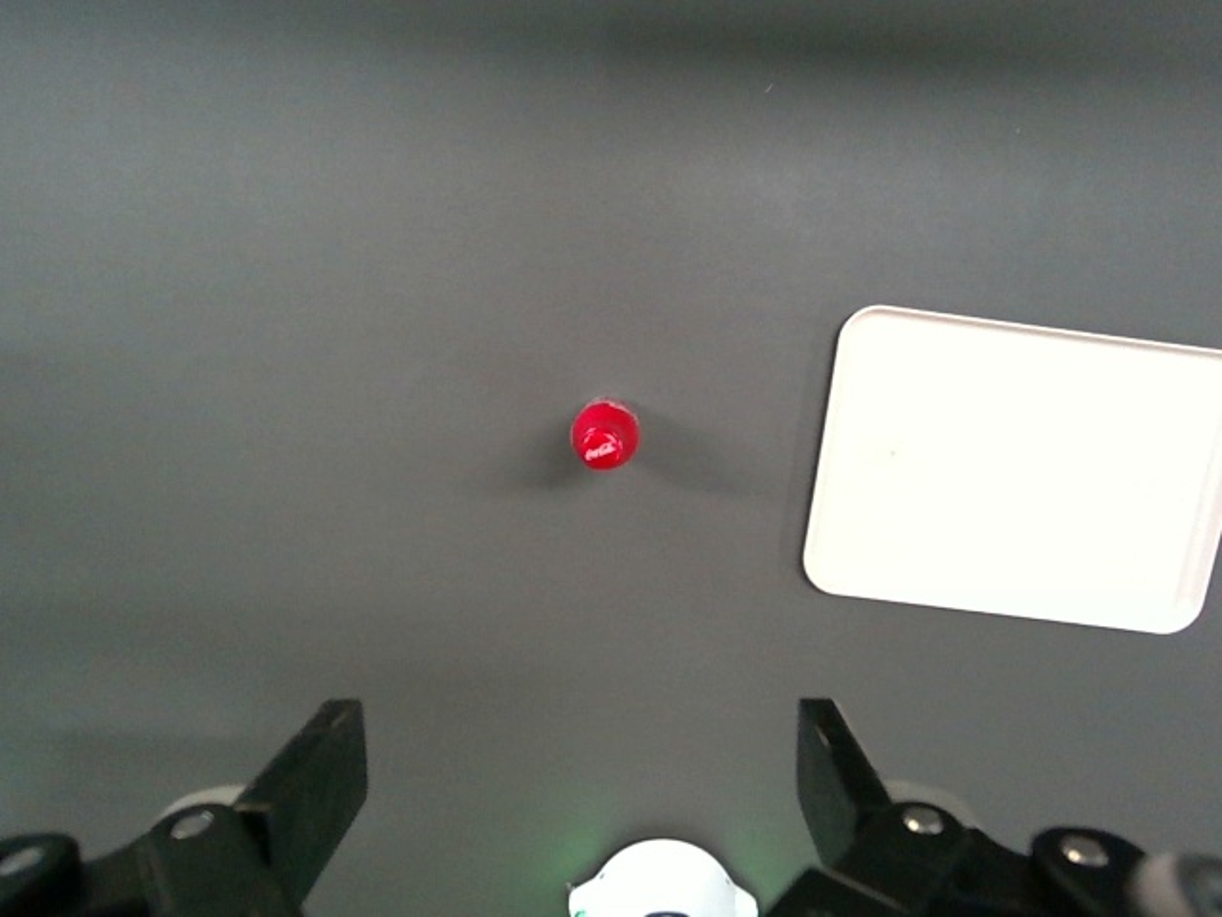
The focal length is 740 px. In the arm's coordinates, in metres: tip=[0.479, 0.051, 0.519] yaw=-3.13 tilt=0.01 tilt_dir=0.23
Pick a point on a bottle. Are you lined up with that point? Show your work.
Bottle: at (604, 438)
Where the gripper would land: (618, 444)
Error right in the image ≈ -0.006 m
Error up in the image ≈ 0.023 m
Image right, in the arm's axes = (cos(yaw), sin(yaw)) = (cos(-3.13), sin(-3.13)) = (-1.000, -0.012)
Image up, in the arm's axes = (-sin(yaw), cos(yaw)) = (0.012, -1.000)
Move = error right × image right + error up × image up = -0.006 × (-1.000, -0.012) + 0.023 × (0.012, -1.000) = (0.006, -0.023) m
Goal = tip + move = (0.479, 0.051) + (0.006, -0.023) = (0.485, 0.028) m
Length of the move = √(0.006² + (-0.023)²) = 0.024 m
Lined up (within 0.02 m)? 0.024 ≥ 0.02, so no
